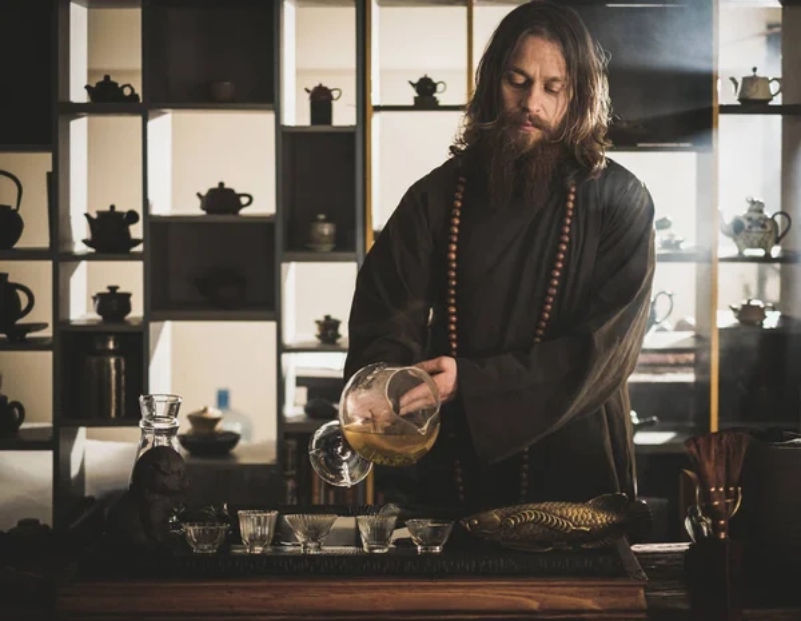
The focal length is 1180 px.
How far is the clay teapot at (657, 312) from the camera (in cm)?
439.8
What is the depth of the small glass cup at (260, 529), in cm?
160.3
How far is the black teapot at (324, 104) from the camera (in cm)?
434.0
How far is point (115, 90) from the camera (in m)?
4.328
